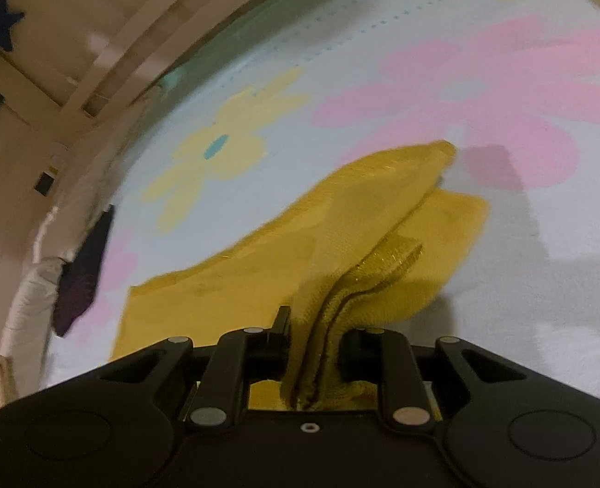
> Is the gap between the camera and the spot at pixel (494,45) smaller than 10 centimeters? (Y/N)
N.
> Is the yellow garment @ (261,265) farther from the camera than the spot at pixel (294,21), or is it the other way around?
The spot at pixel (294,21).
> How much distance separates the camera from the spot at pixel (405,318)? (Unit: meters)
0.153 meters.
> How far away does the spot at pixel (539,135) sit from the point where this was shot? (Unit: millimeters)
168 millimeters.
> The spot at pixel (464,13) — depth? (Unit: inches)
10.7 inches.
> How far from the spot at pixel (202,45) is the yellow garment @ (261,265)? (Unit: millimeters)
868 millimeters.
